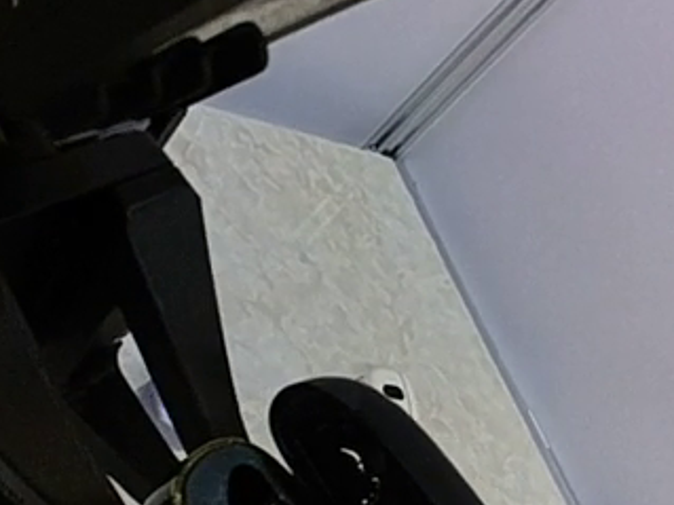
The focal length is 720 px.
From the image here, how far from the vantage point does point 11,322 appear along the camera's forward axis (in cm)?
9.9

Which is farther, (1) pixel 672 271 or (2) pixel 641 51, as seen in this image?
(2) pixel 641 51

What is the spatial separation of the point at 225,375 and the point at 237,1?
3.10 inches

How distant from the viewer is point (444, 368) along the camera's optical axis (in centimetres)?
63.8

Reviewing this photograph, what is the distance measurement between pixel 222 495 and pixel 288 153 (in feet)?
2.014

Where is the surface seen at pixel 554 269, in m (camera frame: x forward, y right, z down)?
(0.701, 0.218, 0.018)

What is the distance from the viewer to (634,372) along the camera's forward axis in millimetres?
622

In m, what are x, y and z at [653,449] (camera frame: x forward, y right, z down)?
(0.598, 0.286, 0.183)

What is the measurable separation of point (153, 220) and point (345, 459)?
5.3cm

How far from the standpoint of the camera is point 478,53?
787 mm

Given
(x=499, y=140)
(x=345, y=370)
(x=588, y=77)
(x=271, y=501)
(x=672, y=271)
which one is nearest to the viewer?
(x=271, y=501)

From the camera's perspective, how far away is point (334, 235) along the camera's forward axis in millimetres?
662

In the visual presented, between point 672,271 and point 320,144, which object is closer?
point 672,271

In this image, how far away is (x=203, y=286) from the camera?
132 millimetres

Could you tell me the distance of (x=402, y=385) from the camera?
547mm

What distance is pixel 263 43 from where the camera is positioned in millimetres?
93

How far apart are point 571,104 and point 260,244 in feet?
1.161

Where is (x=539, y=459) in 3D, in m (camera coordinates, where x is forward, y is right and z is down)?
(0.634, 0.185, 0.195)

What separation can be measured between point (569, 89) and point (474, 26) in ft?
0.456

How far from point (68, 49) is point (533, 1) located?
0.753m

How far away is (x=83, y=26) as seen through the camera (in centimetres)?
6.8

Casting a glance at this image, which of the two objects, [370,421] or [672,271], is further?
[672,271]

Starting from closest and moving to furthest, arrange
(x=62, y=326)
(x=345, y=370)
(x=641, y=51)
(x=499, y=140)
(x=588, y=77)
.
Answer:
(x=62, y=326) < (x=345, y=370) < (x=641, y=51) < (x=588, y=77) < (x=499, y=140)
